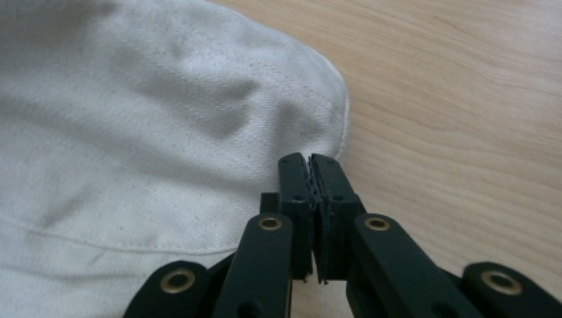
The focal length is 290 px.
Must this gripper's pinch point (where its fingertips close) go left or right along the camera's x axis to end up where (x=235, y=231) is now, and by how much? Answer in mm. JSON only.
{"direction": "left", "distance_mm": 28}

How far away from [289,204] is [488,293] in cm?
4.6

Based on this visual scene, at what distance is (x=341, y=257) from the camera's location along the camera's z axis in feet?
0.26

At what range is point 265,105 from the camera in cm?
13.2

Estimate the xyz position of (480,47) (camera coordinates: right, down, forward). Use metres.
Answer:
(0.134, -0.075, 0.190)

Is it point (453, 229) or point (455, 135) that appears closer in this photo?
point (453, 229)

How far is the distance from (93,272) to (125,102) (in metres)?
0.08

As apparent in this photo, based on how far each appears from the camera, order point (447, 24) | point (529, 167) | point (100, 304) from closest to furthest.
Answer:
point (100, 304) → point (529, 167) → point (447, 24)

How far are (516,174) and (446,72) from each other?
74mm

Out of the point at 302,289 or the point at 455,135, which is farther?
the point at 455,135

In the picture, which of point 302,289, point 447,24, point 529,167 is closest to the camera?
point 302,289

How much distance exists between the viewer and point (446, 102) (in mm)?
169

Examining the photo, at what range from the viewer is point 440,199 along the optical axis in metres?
0.14

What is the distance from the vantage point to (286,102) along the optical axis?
132 millimetres

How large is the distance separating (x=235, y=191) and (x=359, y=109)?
0.294ft

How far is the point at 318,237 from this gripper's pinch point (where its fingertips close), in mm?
31

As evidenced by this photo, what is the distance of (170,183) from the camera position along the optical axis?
0.452 ft

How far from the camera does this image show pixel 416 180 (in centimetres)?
14.7

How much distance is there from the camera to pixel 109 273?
109 mm

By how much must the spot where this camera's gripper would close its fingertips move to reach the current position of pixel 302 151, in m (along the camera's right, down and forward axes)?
(0.002, -0.012, 0.022)

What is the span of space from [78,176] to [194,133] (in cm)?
5.8

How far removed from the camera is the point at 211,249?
11.7cm

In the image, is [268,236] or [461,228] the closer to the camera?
[268,236]

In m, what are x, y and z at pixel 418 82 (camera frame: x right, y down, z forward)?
(0.086, -0.048, 0.177)

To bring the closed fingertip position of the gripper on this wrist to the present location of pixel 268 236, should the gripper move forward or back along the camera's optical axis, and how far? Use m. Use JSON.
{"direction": "back", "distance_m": 0.045}

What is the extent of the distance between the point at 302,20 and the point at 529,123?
0.16 meters

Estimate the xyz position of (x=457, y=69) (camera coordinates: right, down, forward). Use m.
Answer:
(0.113, -0.057, 0.181)
